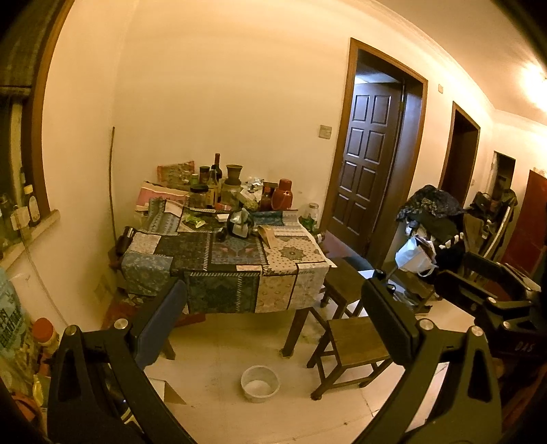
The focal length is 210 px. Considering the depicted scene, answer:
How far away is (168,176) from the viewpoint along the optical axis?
1114 mm

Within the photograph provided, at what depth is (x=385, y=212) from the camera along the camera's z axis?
1.836 m

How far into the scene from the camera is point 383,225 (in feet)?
6.128

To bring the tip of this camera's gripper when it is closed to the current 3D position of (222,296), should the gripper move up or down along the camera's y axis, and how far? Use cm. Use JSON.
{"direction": "down", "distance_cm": 22.5}

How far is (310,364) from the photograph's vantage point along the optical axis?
95.6 cm

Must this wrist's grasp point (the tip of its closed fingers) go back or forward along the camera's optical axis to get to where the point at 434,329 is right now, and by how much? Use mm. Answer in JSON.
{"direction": "back", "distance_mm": 70}

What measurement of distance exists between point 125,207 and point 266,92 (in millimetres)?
1142

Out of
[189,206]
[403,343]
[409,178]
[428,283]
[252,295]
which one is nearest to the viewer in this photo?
[403,343]

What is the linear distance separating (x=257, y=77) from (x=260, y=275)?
3.480ft

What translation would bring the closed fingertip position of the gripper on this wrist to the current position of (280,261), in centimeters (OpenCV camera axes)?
(2.7, 10.6, 59.7)

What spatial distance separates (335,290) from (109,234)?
1404 mm

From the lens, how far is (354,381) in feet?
2.473

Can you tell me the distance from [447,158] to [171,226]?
7.824 feet

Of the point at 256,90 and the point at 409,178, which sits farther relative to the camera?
the point at 409,178

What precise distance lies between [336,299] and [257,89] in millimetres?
1237

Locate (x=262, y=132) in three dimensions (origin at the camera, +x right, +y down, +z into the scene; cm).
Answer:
(-6.2, -51.9, 117.0)

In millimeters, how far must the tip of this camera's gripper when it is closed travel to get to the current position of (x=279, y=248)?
680

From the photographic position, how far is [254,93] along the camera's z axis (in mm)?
1055

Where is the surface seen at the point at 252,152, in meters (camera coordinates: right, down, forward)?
(-0.124, -0.406, 1.209)

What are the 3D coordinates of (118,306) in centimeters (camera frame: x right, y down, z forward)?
(-96.6, 53.3, 96.9)

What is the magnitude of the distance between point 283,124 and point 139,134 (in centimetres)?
87.7

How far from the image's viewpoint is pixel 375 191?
1907 mm

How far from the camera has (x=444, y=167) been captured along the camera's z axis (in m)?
1.549

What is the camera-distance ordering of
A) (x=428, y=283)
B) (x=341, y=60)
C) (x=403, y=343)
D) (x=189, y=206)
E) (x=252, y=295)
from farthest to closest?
1. (x=428, y=283)
2. (x=341, y=60)
3. (x=189, y=206)
4. (x=252, y=295)
5. (x=403, y=343)

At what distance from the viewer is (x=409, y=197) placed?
63.20 inches
